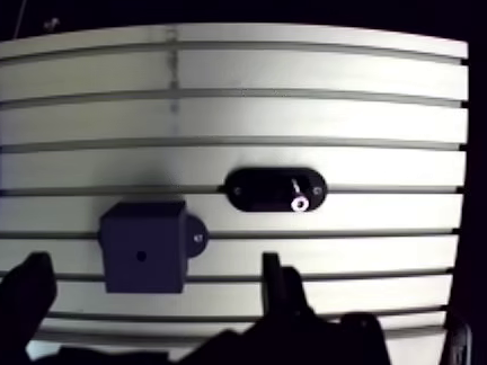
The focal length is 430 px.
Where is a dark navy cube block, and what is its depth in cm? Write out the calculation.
Location: (143, 226)
Opposite edges: (143, 203), (143, 292)
Size in pixels = 292 − 203 = 89 px
Physical size ≈ 8.7 cm
Distance = focal length × physical size / size in pixels = 430 × 8.7 / 89 = 42.0 cm
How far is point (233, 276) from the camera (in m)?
0.477
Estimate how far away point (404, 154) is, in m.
0.446
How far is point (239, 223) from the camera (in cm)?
45.9
